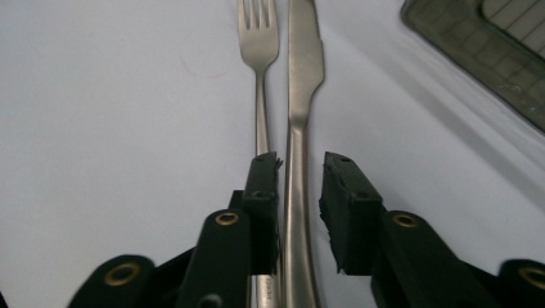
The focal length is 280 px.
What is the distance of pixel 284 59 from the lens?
6.43 inches

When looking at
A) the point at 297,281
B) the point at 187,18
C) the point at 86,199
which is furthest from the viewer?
the point at 187,18

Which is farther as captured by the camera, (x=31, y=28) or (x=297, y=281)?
(x=31, y=28)

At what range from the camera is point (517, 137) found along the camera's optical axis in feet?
0.461

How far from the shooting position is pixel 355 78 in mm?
156

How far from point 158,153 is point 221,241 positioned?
108mm

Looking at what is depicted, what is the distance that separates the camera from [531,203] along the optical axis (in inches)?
5.19

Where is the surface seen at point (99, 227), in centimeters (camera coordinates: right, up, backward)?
(-9.1, -3.9, -14.7)

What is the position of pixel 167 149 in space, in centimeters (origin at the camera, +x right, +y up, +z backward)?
(-5.8, 0.2, -15.5)

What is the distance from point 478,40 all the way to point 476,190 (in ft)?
0.238

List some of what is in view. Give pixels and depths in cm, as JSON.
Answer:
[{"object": "knife handle", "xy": [297, 193], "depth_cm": 14.0}, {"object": "fork", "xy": [257, 39], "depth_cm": 16.7}]

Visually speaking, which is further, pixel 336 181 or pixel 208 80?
pixel 208 80

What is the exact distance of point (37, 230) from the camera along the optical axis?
0.150 m

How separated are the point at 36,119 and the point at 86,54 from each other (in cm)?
5.0

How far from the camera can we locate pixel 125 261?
0.197 ft

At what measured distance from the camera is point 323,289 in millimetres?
130

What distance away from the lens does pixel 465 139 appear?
14.2 centimetres

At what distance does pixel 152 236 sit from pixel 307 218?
0.080 m
